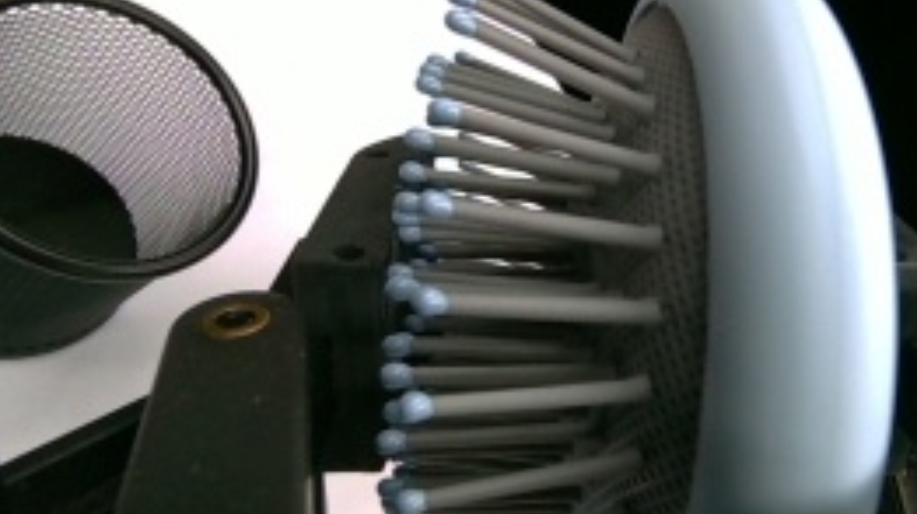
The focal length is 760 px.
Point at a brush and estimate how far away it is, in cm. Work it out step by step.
Position in the image: (642, 347)
Edges: (388, 277), (895, 282)
Span in pixels = √((895 - 388)² + (282 - 277)²) = 507 px
Physical span ≈ 5.0 cm
Depth = focal length · physical span / span in pixels = 760 · 5.0 / 507 = 7.5 cm
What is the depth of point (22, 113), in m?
0.26
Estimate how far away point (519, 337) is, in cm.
8.7
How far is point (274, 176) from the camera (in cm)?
36.2
